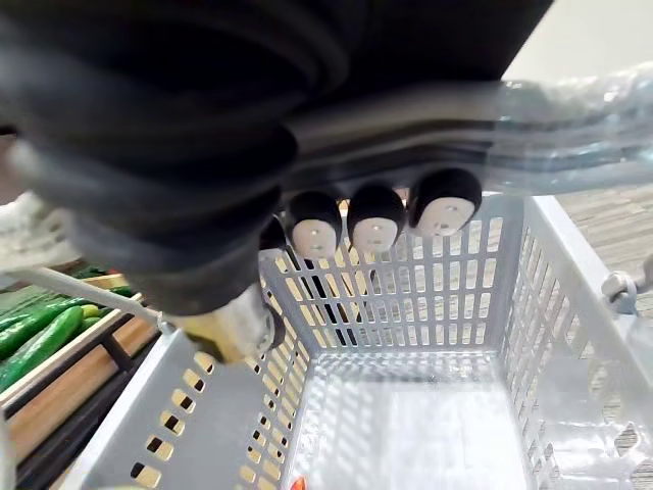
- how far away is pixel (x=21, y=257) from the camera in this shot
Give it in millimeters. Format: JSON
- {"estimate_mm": 84}
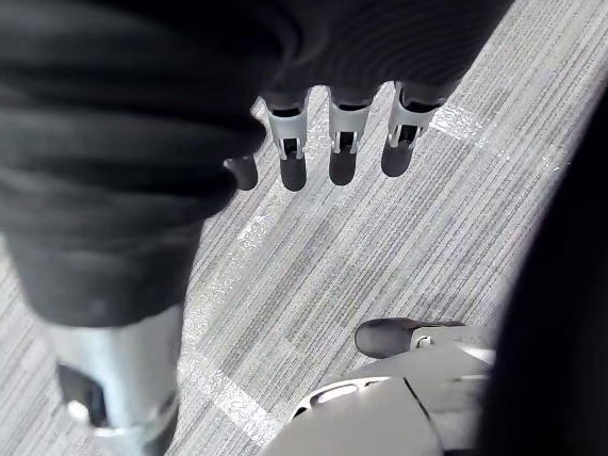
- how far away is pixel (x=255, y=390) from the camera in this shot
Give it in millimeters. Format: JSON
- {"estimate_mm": 607}
